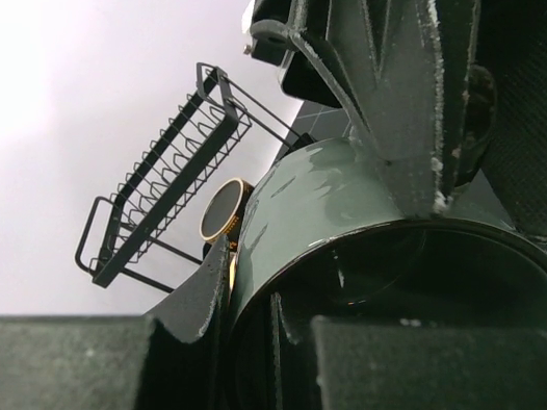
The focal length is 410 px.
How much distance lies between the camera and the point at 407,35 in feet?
0.279

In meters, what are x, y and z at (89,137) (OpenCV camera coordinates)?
(-0.316, -0.115, 0.684)

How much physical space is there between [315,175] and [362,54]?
3.6cm

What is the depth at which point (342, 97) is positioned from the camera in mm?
108

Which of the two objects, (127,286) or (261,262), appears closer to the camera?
(261,262)

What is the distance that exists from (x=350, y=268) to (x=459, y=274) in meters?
0.034

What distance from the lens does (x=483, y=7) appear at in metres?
0.114

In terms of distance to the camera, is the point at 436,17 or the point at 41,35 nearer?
the point at 436,17

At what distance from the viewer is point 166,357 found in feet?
0.146

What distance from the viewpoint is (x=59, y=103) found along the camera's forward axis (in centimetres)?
65.8

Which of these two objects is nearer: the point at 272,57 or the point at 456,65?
the point at 456,65

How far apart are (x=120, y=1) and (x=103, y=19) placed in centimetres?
4.5

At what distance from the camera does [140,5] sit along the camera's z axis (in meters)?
0.712

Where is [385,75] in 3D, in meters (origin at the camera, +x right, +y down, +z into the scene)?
(0.025, -0.029, 0.092)

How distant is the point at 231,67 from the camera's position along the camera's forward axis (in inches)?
31.70

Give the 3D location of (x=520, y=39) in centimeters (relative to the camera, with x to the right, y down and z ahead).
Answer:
(6.1, -4.1, 10.1)

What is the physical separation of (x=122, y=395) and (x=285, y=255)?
60mm

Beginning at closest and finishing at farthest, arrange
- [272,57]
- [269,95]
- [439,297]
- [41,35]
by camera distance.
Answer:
[439,297] → [272,57] → [41,35] → [269,95]

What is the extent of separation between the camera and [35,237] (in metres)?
0.651

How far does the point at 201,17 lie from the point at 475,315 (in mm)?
782

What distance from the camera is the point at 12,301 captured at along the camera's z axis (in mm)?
637

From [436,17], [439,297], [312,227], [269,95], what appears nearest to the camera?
[436,17]

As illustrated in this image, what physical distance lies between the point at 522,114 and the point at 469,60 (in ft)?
0.107
